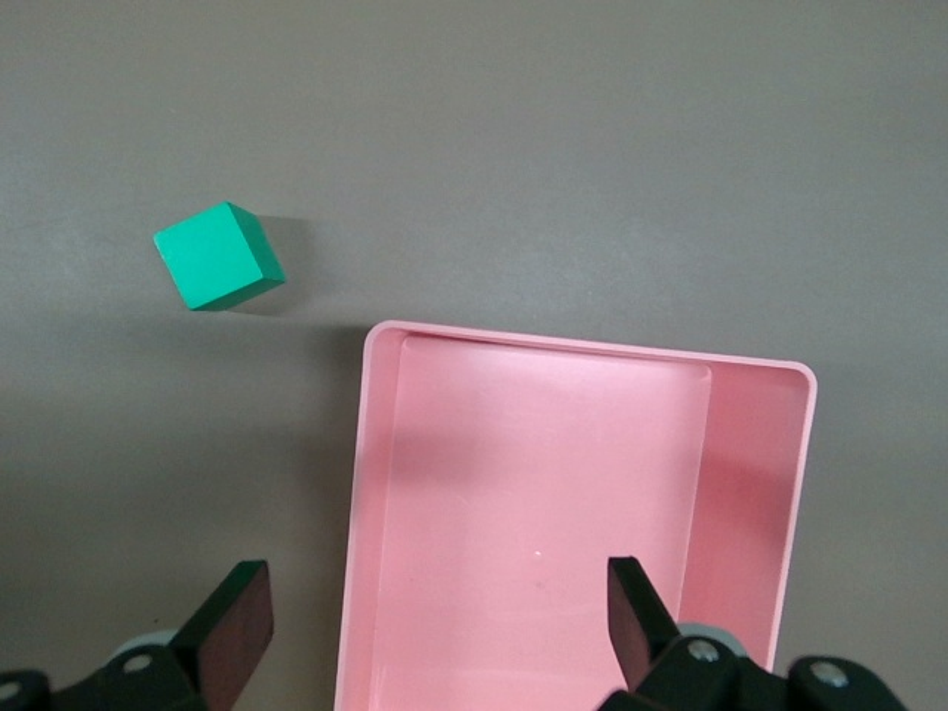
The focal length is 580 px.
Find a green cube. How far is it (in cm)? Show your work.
Position in the image: (218, 256)
Edge pixels: (173, 279), (266, 236)
Apparent size = √((266 − 173)² + (279 − 236)²) = 102 px
Actual size ≈ 6.2 cm
Depth = focal length × actual size / apparent size = 580 × 6.2 / 102 = 35.3 cm
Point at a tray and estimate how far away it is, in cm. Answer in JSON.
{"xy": [769, 489], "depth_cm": 33.1}
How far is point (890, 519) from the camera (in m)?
0.419
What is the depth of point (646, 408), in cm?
40.0
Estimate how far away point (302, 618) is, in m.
0.403
